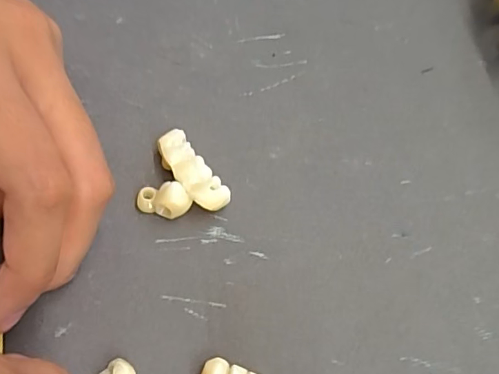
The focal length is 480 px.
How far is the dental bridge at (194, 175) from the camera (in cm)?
16.3
